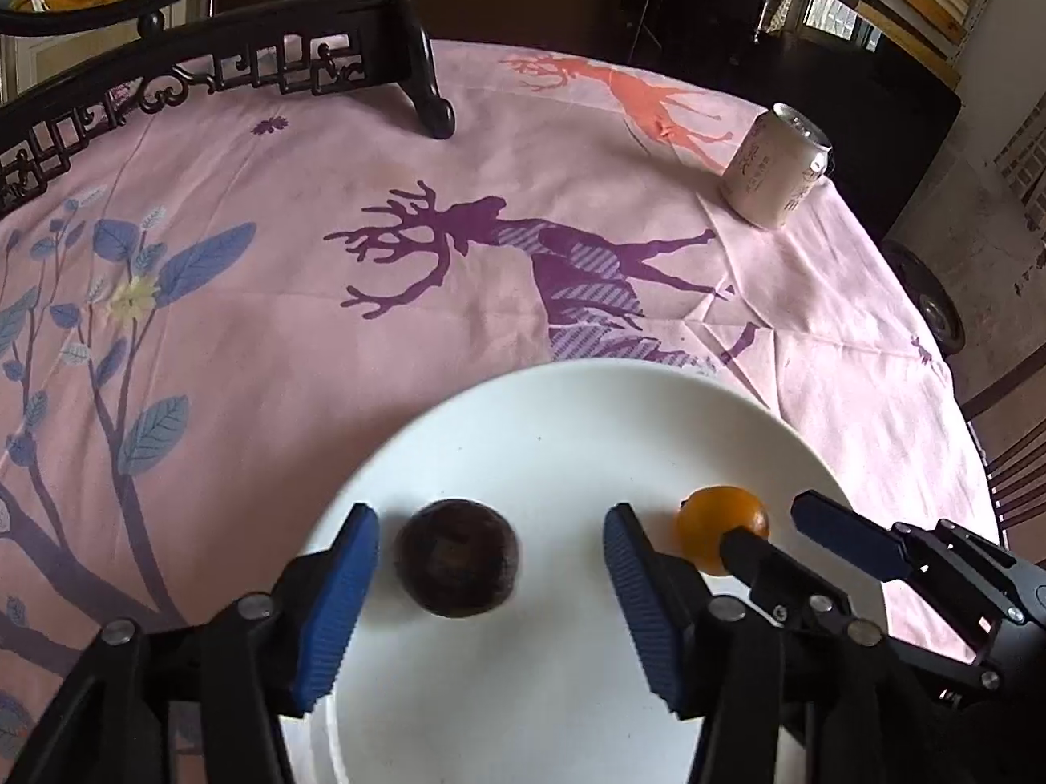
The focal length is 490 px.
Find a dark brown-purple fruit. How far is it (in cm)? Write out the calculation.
Pixel: (455, 557)
Edges: (397, 558), (518, 558)
Span in the image = 518 - 397 = 121 px
Actual span ≈ 3.9 cm
Distance = focal length × actual span / span in the image = 490 × 3.9 / 121 = 15.8 cm
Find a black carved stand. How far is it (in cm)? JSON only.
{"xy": [185, 78], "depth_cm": 23.7}
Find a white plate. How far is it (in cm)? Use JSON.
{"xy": [570, 760], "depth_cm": 13.9}
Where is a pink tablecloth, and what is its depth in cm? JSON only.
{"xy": [249, 327], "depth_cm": 20.5}
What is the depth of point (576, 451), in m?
0.192
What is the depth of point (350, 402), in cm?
19.6
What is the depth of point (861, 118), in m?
1.060
